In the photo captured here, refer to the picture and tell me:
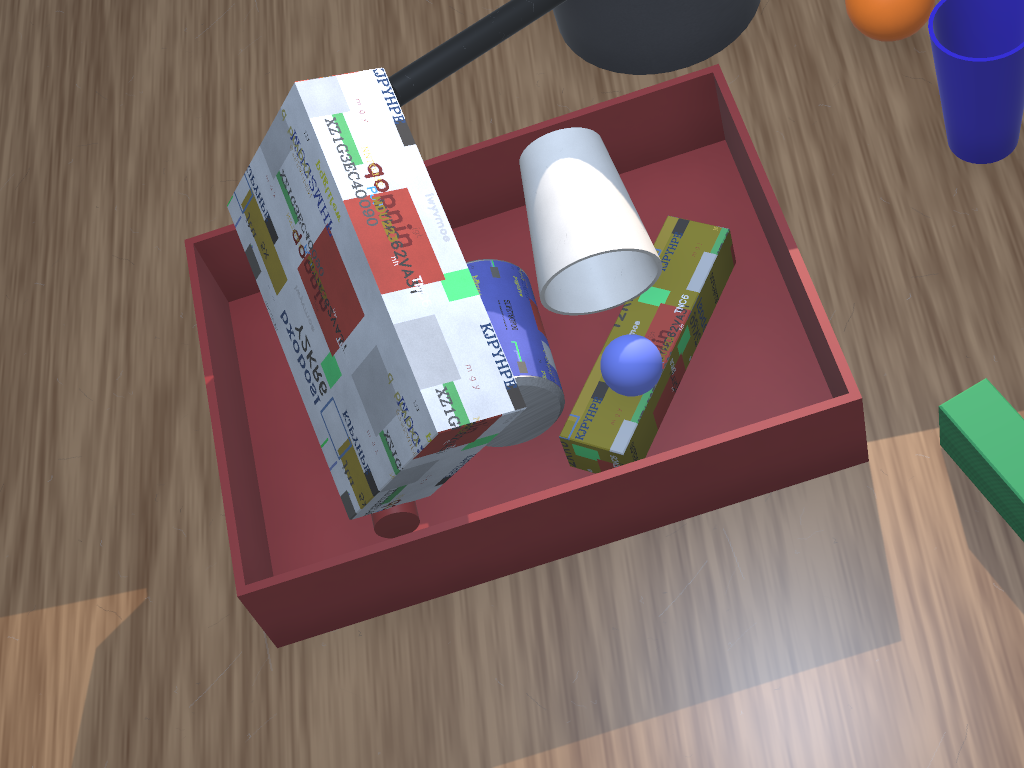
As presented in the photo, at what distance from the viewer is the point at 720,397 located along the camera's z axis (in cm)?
115.8

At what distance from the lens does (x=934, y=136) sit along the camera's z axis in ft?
4.078

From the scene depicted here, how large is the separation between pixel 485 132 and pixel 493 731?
1.614 feet

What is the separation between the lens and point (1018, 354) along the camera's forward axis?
1.129 meters

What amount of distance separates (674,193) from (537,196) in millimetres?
160

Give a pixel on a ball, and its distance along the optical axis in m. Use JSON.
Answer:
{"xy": [631, 365], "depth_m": 1.096}

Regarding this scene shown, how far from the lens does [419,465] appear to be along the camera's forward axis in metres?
1.029

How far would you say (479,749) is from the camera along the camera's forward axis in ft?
3.480

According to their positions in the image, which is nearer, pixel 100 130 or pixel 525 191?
pixel 525 191

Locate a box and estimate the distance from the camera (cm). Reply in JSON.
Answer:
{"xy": [676, 334], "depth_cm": 114.6}

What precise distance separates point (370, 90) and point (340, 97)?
21 mm

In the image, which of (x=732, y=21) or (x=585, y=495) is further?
(x=732, y=21)

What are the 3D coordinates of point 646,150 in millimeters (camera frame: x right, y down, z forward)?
(98, -170, 1271)

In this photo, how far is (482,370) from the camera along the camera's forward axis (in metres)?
0.996

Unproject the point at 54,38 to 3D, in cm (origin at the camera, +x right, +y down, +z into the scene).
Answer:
(-39.9, -30.1, 151.8)

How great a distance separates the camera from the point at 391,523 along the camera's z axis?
3.675 feet

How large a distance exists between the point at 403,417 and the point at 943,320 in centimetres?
38.7

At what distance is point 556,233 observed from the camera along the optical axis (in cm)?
111.8

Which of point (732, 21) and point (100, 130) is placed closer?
point (732, 21)
